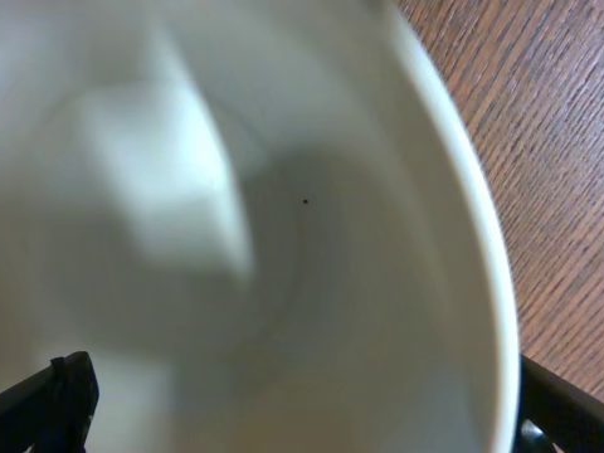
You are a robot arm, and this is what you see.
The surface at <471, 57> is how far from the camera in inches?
3.8 inches
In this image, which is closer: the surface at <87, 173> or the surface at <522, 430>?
The surface at <522, 430>
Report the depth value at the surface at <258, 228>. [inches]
4.8 inches
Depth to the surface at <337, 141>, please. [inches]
4.2 inches
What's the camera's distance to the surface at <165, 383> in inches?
5.8 inches
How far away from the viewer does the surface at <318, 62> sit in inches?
3.9 inches
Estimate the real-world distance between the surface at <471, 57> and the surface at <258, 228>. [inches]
2.8 inches
